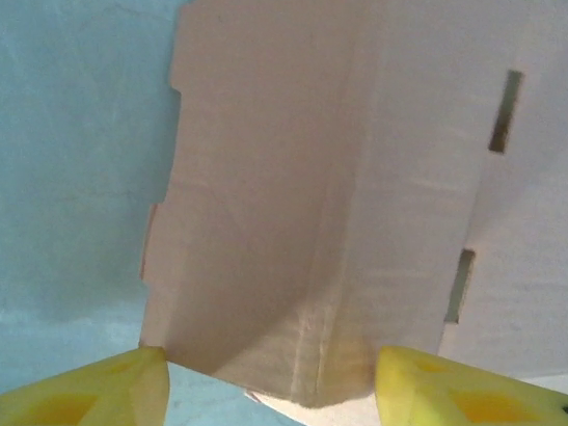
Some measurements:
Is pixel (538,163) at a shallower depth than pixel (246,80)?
No.
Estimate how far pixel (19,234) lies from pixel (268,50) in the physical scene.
7.0 centimeters.
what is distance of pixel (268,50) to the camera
8.3 centimeters.
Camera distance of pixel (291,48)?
8.1 centimeters.
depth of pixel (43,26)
8.1 centimeters.
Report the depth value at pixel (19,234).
9.1 centimeters.
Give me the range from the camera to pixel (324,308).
8.0 centimeters.
